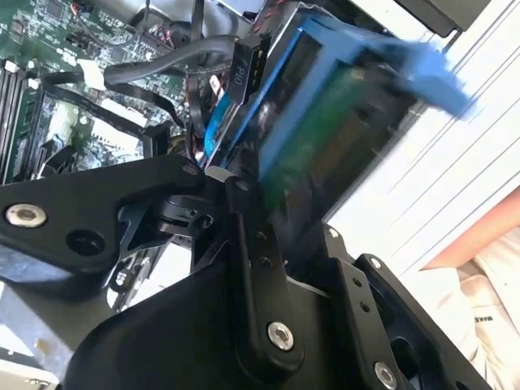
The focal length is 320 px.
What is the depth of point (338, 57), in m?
0.112
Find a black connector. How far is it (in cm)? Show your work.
Pixel: (249, 56)
Edge pixels: (238, 103), (255, 35)
Size in the image = sqrt((255 - 238)**2 + (103 - 35)**2) = 70 px
Actual size ~ 2.4 cm
Distance from the camera = focal length * actual size / size in the image = 320 * 2.4 / 70 = 11.0 cm
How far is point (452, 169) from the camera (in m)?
0.382
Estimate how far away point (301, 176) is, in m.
0.113
